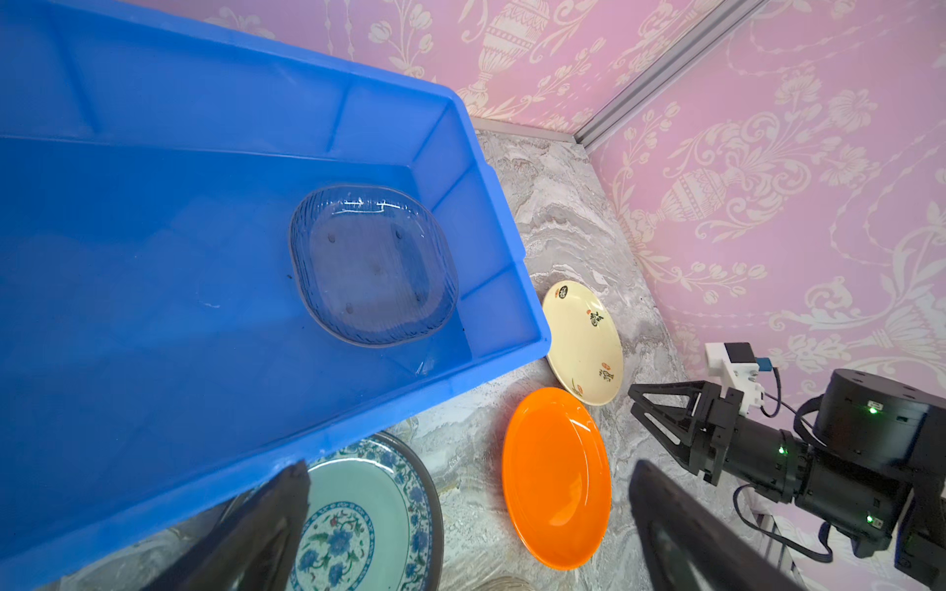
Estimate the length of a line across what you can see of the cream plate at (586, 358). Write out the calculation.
Actual size ≈ 15.0 cm
Edges: (578, 283), (588, 404)
Size in the image = √((588 − 578)² + (404 − 283)²) = 121 px
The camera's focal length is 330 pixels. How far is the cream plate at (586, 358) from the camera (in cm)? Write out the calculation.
Distance from the camera = focal length × actual size / size in the image = 330 × 15.0 / 121 = 40.9 cm
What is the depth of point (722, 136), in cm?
54.2
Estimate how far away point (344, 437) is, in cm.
16.3
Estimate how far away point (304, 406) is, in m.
0.238
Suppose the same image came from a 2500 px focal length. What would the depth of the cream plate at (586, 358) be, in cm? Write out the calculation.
Distance from the camera = focal length × actual size / size in the image = 2500 × 15.0 / 121 = 309.9 cm
